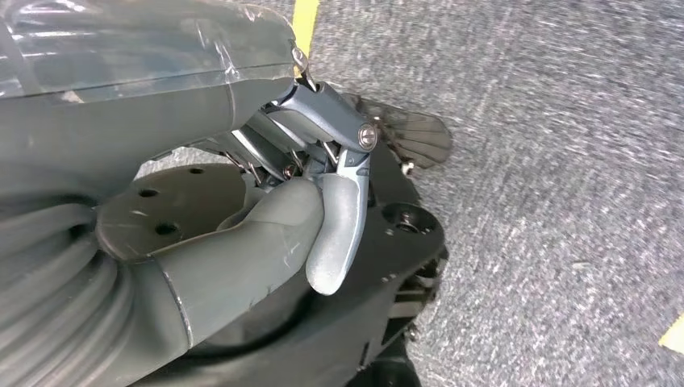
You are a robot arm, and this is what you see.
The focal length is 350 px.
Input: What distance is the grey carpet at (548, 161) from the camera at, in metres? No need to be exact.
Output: 0.41
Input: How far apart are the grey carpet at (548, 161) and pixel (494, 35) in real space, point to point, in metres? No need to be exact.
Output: 0.16
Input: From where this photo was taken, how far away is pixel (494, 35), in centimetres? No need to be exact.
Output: 39
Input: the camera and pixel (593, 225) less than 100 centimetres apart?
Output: Yes.
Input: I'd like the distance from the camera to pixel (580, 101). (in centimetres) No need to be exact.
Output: 37
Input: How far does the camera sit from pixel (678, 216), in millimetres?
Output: 368
